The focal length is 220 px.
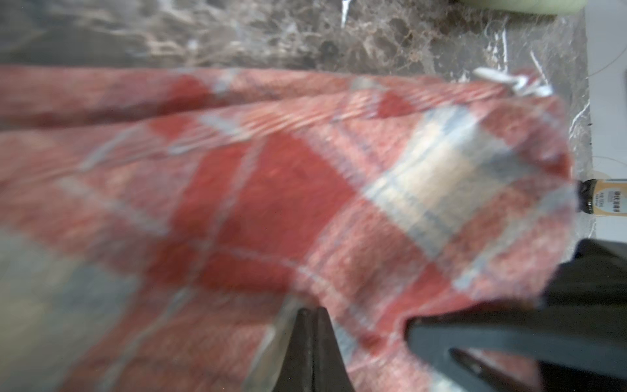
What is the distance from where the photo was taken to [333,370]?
6.3cm

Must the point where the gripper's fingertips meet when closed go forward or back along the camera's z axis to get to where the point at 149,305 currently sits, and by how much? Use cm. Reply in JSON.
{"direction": "back", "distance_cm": 2.6}

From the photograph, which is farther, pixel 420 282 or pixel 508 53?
pixel 508 53

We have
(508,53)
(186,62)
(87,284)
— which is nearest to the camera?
(87,284)

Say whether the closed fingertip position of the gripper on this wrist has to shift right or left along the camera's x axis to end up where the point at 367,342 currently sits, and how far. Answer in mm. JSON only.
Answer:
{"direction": "right", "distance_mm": 24}

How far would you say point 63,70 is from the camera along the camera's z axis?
0.061 meters

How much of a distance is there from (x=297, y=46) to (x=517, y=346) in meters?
0.138

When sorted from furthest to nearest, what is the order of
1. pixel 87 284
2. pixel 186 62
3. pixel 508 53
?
pixel 508 53, pixel 186 62, pixel 87 284

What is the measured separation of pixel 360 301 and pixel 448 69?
6.32 inches

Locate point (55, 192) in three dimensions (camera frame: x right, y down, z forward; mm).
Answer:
(-67, -1, 57)

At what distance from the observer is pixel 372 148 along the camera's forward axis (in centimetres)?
8.8

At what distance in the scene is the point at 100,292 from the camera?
2.46 inches

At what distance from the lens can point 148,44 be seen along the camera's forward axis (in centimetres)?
7.6

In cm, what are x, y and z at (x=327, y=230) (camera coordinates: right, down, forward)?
(0.6, 1.3, 9.0)

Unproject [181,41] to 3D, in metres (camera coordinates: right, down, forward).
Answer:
(-0.048, -0.053, 0.081)

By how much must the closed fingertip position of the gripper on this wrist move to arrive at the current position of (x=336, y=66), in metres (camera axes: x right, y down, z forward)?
(0.014, -0.113, 0.018)

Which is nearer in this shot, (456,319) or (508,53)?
(456,319)

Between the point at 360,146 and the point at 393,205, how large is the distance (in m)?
0.027

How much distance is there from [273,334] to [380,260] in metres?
0.050

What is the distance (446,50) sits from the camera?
15.4 cm

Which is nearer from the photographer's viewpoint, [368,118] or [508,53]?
[368,118]

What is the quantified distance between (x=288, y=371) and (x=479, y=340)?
0.069 metres

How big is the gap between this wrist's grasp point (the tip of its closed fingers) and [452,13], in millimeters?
209

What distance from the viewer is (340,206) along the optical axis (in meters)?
0.090

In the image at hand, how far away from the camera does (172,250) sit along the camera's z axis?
70 mm

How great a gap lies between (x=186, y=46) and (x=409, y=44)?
125 mm

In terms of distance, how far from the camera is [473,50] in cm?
16.9
